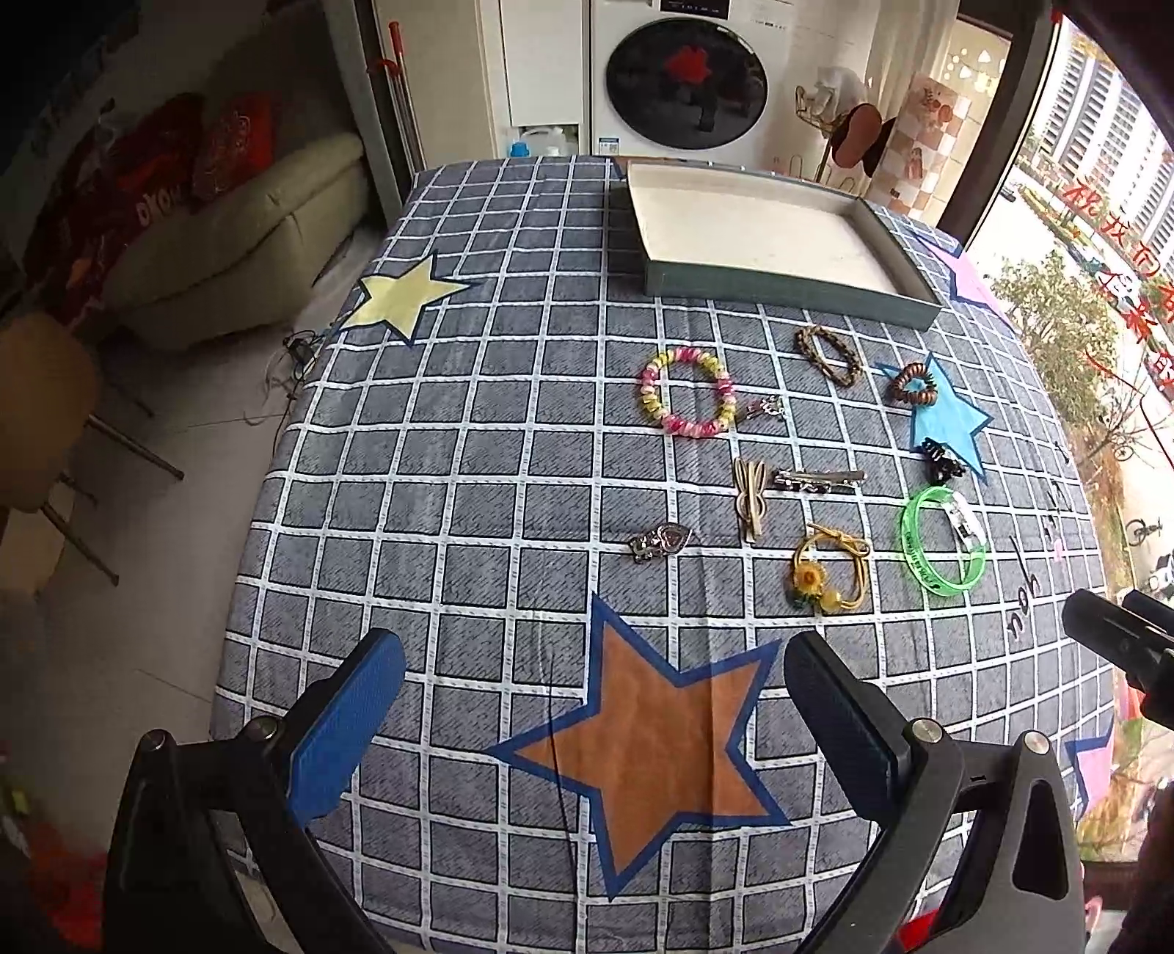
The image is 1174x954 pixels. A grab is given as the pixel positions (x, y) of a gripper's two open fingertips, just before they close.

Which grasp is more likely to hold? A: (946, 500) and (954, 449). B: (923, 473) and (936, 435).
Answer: B

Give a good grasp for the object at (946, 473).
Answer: [[911, 431], [969, 489]]

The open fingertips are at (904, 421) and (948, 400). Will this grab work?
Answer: No

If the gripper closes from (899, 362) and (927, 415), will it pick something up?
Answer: Yes

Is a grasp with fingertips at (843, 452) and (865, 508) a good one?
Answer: Yes

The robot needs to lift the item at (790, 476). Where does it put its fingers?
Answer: [[834, 453], [847, 510]]

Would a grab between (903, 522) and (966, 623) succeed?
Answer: No

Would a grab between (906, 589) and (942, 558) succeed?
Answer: Yes

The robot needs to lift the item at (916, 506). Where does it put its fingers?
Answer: [[908, 489], [969, 592]]

